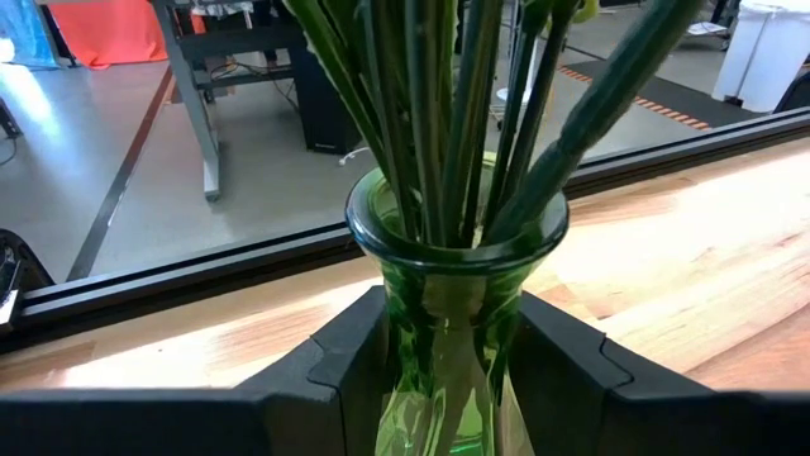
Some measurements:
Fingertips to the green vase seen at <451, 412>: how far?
The Euclidean distance from the gripper fingertips to the green vase seen at <451, 412> is 3.0 cm.
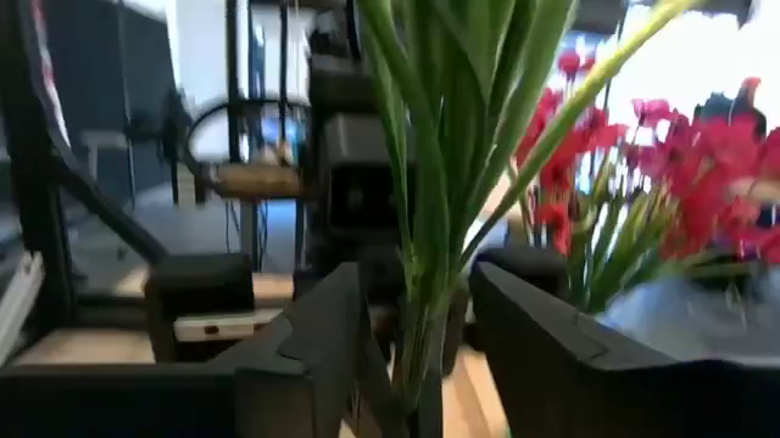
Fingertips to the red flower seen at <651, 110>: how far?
The Euclidean distance from the gripper fingertips to the red flower seen at <651, 110> is 24.1 cm.
